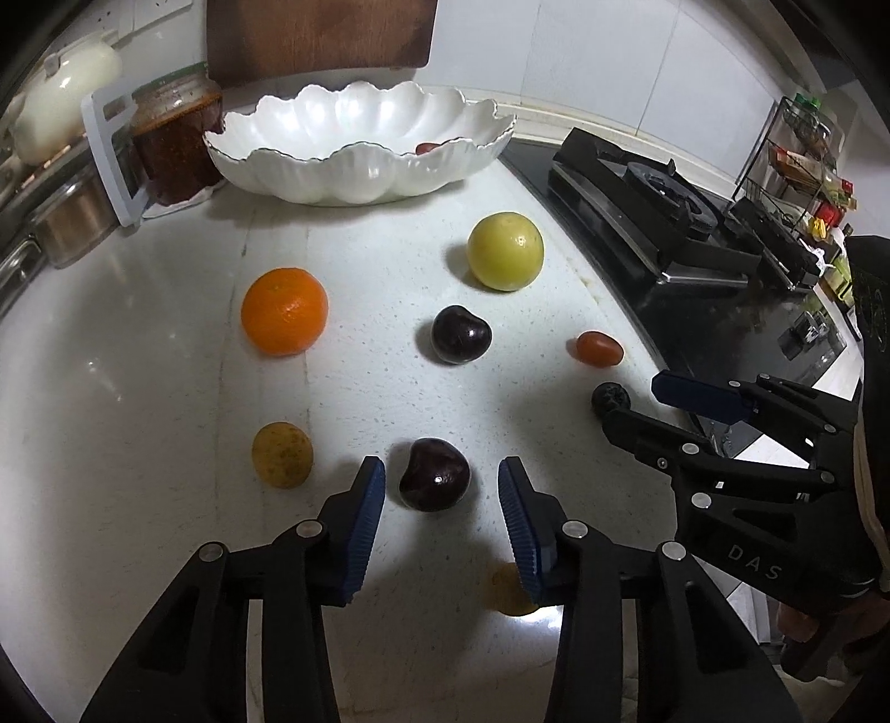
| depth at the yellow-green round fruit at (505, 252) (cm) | 17.8 |
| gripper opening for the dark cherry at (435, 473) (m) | 0.024 |
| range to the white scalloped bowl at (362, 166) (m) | 0.176 |
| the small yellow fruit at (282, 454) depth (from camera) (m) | 0.117 |
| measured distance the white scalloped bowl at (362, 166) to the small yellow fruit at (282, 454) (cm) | 16.9 |
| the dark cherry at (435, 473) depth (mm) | 121 |
